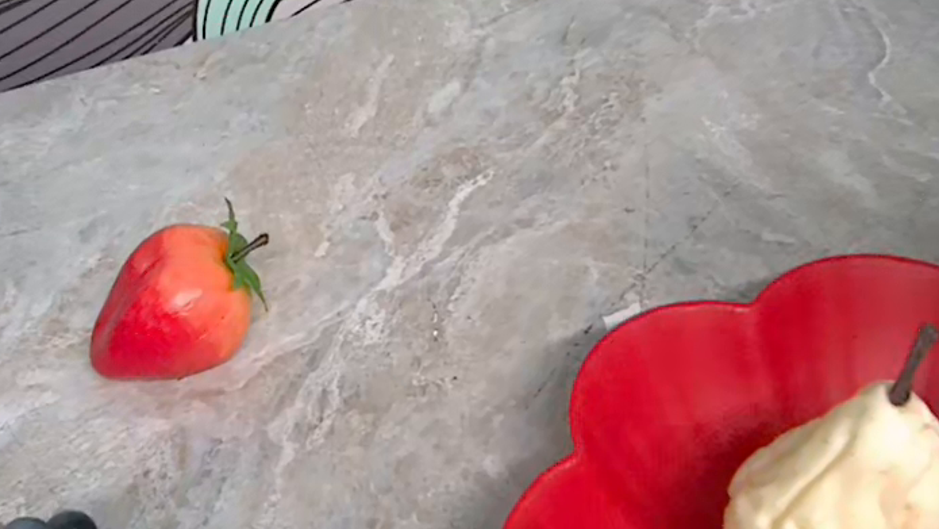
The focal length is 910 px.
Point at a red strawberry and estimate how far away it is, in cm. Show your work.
Location: (179, 309)
Edge pixels: (122, 268), (247, 329)
Apparent size = sqrt((247 - 122)^2 + (329 - 268)^2) = 139 px
Real size ≈ 5.7 cm
Depth = focal length * real size / apparent size = 910 * 5.7 / 139 = 37.3 cm
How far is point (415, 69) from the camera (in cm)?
53.4
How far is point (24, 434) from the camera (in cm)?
38.0
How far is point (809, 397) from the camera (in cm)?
32.0
